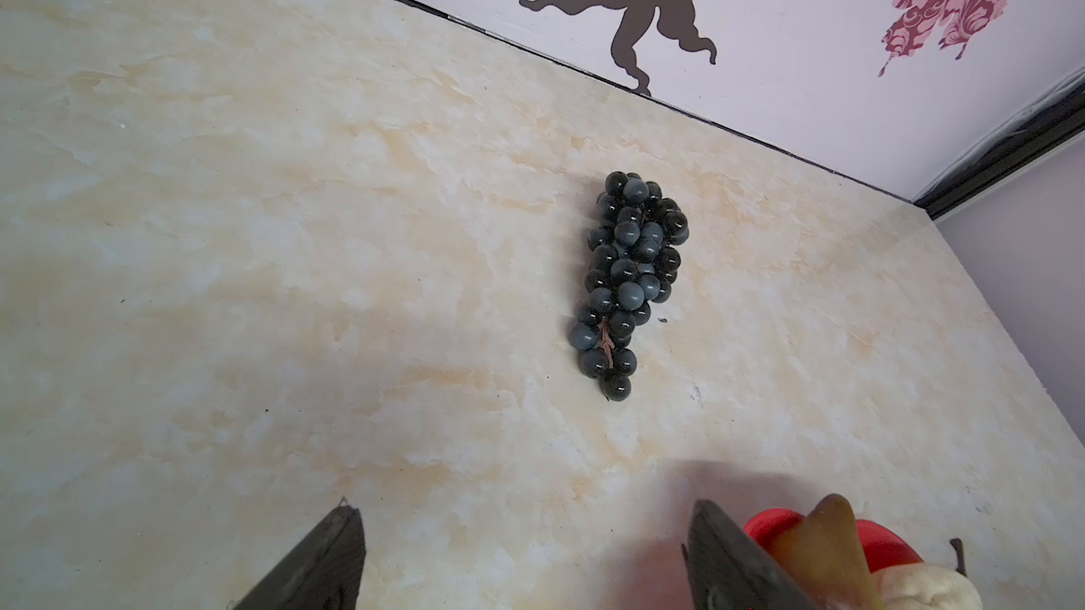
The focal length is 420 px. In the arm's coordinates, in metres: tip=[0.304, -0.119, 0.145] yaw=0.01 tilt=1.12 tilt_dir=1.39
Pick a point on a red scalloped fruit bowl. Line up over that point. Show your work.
Red scalloped fruit bowl: pixel (887, 552)
Going straight down, the gripper lands at: (417, 573)
Error right in the image ≈ 0.264 m
Error up in the image ≈ 0.010 m
Image right, in the arm's axes = (cos(yaw), sin(yaw)) = (cos(0.01), sin(0.01)) = (1.000, 0.010)
Image up, in the arm's axes = (-sin(yaw), cos(yaw)) = (-0.010, 1.000)
Move = error right · image right + error up · image up = 0.264 · (1.000, 0.010) + 0.010 · (-0.010, 1.000) = (0.264, 0.013) m
Target = tip + move = (0.304, -0.119) + (0.264, 0.013) = (0.568, -0.106) m
Length of the move = √(0.264² + 0.013²) = 0.264 m
Lined up already (within 0.02 m)? 0.264 ≥ 0.02, so no
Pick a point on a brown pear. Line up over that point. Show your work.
Brown pear: pixel (815, 549)
Going straight down, the gripper lands at: (417, 573)
Error right in the image ≈ 0.182 m
Error up in the image ≈ 0.007 m
Image right, in the arm's axes = (cos(yaw), sin(yaw)) = (cos(0.01), sin(0.01)) = (1.000, 0.010)
Image up, in the arm's axes = (-sin(yaw), cos(yaw)) = (-0.010, 1.000)
Move = error right · image right + error up · image up = 0.182 · (1.000, 0.010) + 0.007 · (-0.010, 1.000) = (0.182, 0.009) m
Target = tip + move = (0.304, -0.119) + (0.182, 0.009) = (0.486, -0.110) m
Length of the move = √(0.182² + 0.009²) = 0.182 m
Lined up already (within 0.02 m)? 0.182 ≥ 0.02, so no
